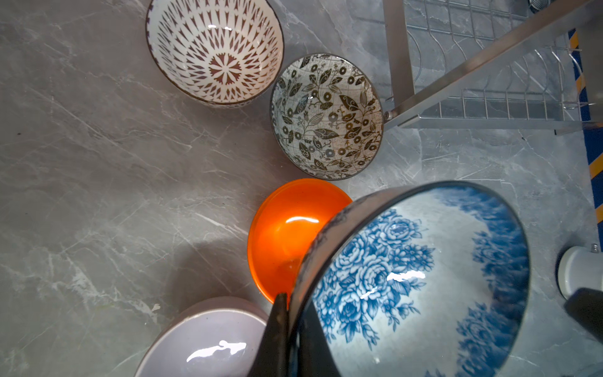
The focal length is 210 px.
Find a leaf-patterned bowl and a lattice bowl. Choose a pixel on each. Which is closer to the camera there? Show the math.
Leaf-patterned bowl: at (326, 117), depth ≈ 25.1 cm
Lattice bowl: at (215, 52), depth ≈ 22.3 cm
Compare the depths: 22.3 < 25.1
Answer: lattice bowl
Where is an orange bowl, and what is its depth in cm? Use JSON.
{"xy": [287, 235], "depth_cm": 22.3}
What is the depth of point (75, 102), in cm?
20.2
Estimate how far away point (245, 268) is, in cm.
22.8
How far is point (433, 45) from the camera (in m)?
0.317
